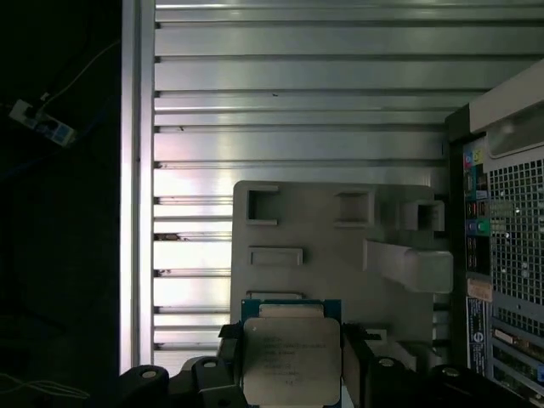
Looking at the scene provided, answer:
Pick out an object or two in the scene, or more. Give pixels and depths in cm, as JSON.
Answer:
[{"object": "cpu", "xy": [291, 361], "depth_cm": 14.1}, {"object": "grey plastic holder block", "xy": [332, 246], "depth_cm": 36.0}]

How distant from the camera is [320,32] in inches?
14.75

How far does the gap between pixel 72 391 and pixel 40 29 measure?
1.305 metres

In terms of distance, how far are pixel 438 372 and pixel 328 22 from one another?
1.236 ft

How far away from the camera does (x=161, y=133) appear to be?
0.370 m

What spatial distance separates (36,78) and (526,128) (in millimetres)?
1465

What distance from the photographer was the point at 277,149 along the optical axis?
0.370 metres

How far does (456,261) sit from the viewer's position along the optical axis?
35.2 cm

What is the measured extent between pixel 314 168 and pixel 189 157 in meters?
0.138

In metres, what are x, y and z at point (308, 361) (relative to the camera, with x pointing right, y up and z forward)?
(0.015, -0.065, 0.141)

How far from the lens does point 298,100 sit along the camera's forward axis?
37.2 cm

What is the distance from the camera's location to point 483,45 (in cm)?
37.4

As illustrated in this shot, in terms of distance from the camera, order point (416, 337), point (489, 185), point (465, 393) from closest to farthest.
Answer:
1. point (465, 393)
2. point (489, 185)
3. point (416, 337)

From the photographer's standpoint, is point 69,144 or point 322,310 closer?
point 322,310

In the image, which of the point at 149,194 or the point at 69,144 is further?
the point at 69,144

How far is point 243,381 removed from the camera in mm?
141

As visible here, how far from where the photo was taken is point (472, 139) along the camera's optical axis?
331 mm

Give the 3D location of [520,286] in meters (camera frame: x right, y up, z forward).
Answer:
(0.206, -0.065, 0.276)
